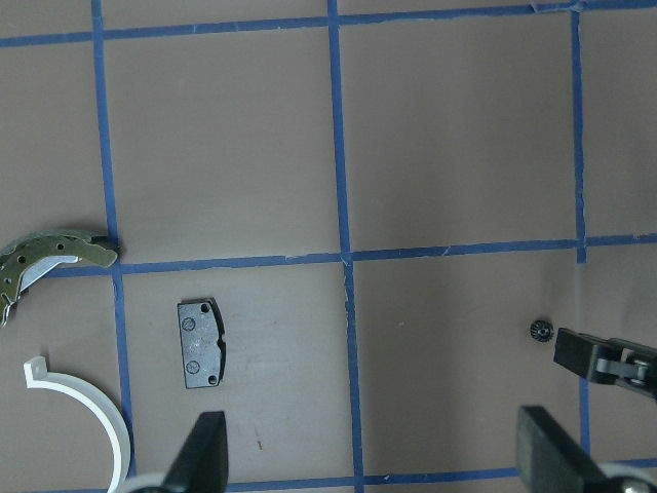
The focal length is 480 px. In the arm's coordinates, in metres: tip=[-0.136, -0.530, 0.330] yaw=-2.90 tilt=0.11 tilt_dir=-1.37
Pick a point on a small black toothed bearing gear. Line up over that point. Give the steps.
Small black toothed bearing gear: pixel (541, 329)
Spot straight below the gripper: (345, 302)
Error right in the picture ≈ 0.202 m
Error up in the picture ≈ -0.032 m
Picture right, in the arm's axes = (cos(yaw), sin(yaw)) = (cos(-2.90), sin(-2.90)) = (-0.971, -0.239)
Picture up, in the arm's axes = (-sin(yaw), cos(yaw)) = (0.239, -0.971)
Move = error right × picture right + error up × picture up = 0.202 × (-0.971, -0.239) + (-0.032) × (0.239, -0.971) = (-0.204, -0.017) m
New position = tip + move = (-0.136, -0.530) + (-0.204, -0.017) = (-0.340, -0.547) m
Distance to move = √((-0.204)² + (-0.017)²) = 0.205 m
Already lined up (within 0.02 m)? 0.205 ≥ 0.02, so no
